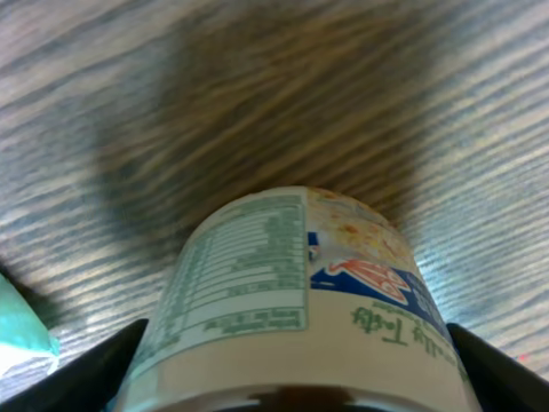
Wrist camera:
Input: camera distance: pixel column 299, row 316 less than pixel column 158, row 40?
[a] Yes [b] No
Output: a
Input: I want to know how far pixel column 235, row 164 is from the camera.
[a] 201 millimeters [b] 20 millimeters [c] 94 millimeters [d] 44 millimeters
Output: c
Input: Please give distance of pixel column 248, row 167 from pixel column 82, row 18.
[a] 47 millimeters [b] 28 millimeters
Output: a
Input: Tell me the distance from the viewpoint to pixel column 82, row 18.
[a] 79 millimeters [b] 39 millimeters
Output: a
